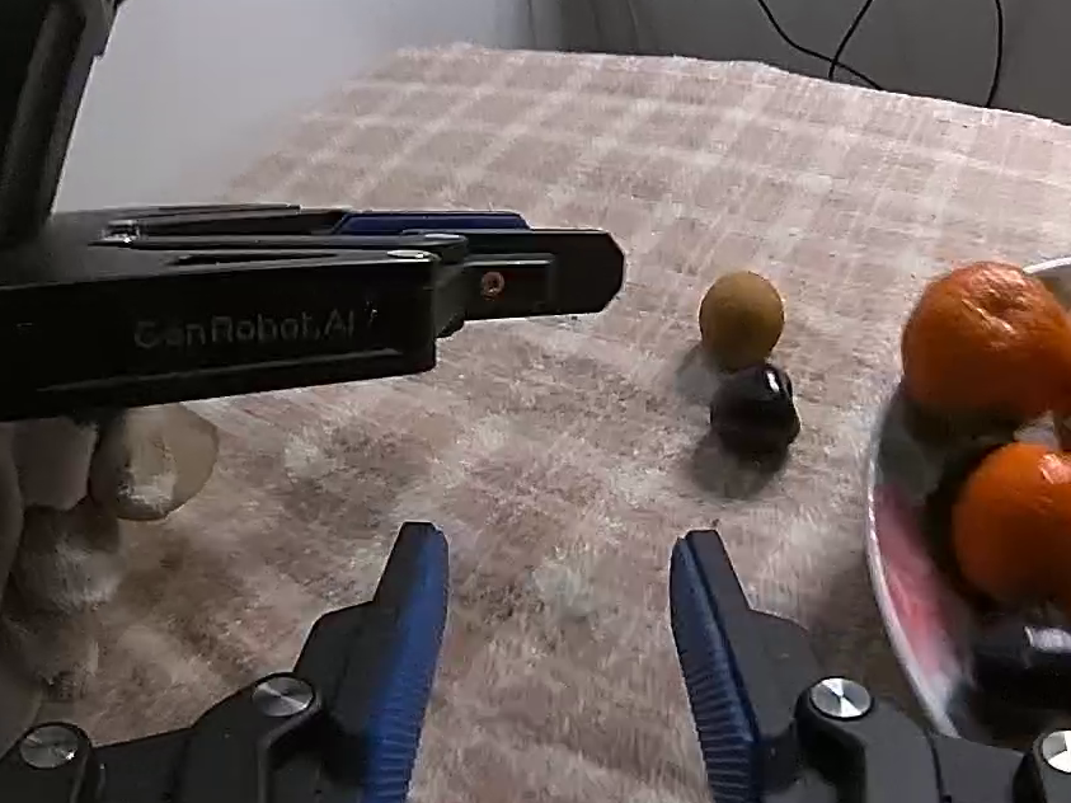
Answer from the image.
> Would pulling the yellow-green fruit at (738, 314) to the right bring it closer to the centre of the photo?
No
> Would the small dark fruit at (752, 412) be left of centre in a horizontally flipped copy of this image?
Yes
